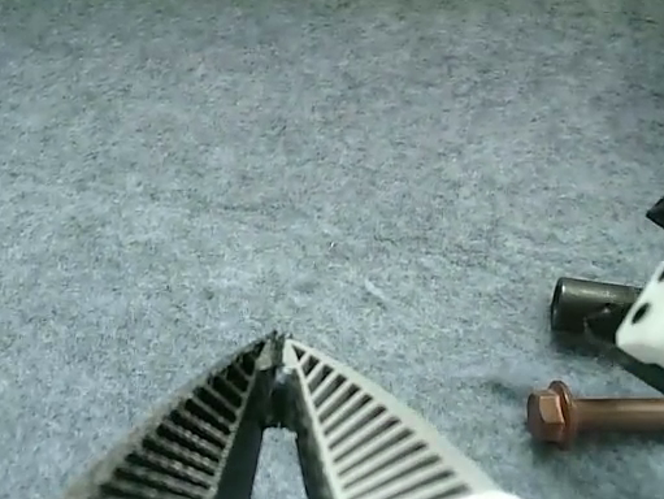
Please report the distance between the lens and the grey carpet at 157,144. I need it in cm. about 27.7 cm
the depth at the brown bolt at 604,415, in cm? about 17.9 cm
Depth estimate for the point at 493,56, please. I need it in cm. about 28.2 cm
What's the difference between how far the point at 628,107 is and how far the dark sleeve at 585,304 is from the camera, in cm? about 6.2 cm
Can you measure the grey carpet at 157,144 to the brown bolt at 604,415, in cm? about 21.6 cm
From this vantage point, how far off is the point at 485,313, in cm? about 21.2 cm
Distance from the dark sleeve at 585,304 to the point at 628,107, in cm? about 10.9 cm
